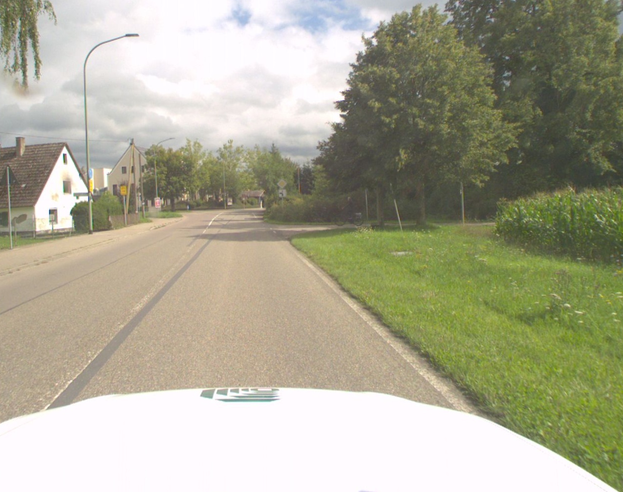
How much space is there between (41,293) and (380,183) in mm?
18490

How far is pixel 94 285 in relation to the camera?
30.2 feet

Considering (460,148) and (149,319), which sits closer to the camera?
(149,319)

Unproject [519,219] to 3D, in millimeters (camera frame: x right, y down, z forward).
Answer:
(6686, -946, 17296)

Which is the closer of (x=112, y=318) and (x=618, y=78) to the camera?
(x=112, y=318)

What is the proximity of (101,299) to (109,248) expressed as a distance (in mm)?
10250

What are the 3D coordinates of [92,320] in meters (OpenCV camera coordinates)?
(-3.01, 1.01, 6.32)

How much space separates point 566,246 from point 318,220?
2179 centimetres

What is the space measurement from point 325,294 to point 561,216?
9.37 metres

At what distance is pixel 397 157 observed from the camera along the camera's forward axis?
769 inches

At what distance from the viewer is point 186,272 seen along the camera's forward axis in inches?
434

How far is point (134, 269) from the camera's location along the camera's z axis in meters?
11.5

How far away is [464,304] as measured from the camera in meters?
7.33

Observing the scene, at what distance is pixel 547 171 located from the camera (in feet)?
105

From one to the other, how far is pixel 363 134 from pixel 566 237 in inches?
375

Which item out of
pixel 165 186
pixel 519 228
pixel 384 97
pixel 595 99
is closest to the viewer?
pixel 519 228

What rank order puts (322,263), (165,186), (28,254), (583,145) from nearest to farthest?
(322,263) < (28,254) < (583,145) < (165,186)

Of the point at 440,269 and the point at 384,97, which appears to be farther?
the point at 384,97

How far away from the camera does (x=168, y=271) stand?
35.9 ft

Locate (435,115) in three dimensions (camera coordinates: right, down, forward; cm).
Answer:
(475, -516, 1987)

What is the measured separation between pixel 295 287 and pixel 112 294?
10.8 ft

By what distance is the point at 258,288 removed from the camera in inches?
348

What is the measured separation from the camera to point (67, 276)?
33.6ft
